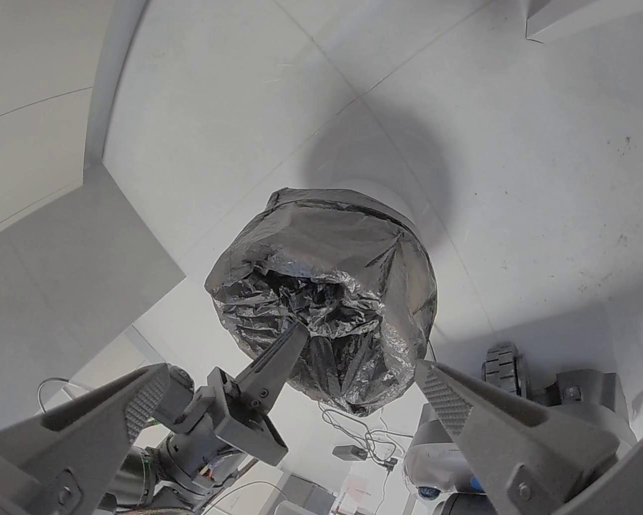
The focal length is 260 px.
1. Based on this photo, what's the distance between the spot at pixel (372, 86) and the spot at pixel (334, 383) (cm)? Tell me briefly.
The Euclidean distance from the spot at pixel (372, 86) to the spot at pixel (334, 383) measures 39.0cm.
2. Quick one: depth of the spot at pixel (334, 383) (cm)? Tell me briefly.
In this image, the depth of the spot at pixel (334, 383) is roughly 31.1cm.
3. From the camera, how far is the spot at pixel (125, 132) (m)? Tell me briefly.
The depth of the spot at pixel (125, 132) is 0.537m.
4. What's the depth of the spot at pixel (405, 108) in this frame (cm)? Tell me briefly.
In this image, the depth of the spot at pixel (405, 108) is roughly 30.8cm.
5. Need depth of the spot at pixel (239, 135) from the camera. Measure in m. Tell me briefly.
Looking through the camera, the spot at pixel (239, 135) is about 0.425m away.
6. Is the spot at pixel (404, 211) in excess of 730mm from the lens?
no
